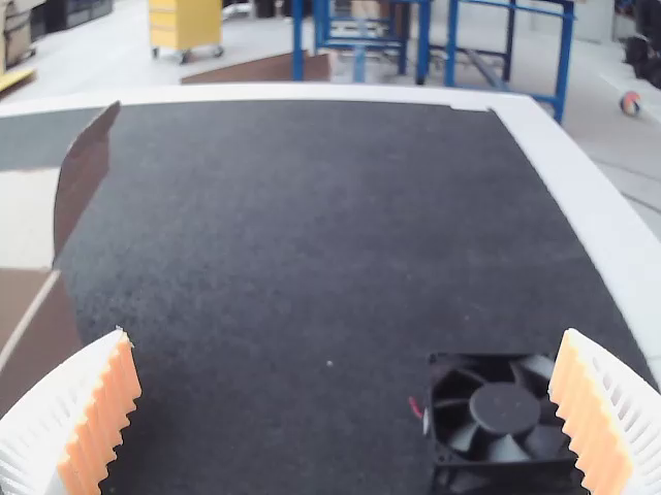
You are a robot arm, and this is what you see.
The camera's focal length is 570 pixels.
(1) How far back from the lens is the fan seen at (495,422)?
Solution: The fan seen at (495,422) is at a depth of 11.6 in.
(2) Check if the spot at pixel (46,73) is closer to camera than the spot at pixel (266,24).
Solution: yes
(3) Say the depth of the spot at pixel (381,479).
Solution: Measured from the camera, the spot at pixel (381,479) is 11.8 in away.
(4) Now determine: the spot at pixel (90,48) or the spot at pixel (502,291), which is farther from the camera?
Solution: Of the spot at pixel (90,48) and the spot at pixel (502,291), the one with the larger depth is the spot at pixel (90,48).
